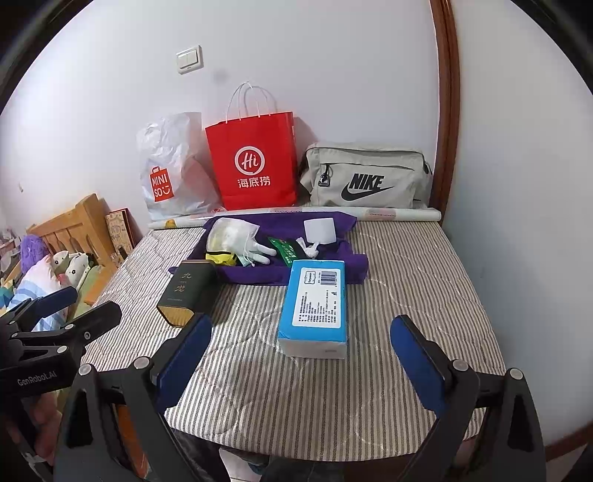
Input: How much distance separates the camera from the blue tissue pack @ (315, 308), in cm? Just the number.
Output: 31
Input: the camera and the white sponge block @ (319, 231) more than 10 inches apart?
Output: yes
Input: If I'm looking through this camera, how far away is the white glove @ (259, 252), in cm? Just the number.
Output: 47
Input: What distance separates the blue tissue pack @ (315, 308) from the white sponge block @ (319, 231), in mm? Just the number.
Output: 195
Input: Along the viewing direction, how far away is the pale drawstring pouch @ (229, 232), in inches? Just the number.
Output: 18
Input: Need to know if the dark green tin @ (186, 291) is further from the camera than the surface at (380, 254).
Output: no
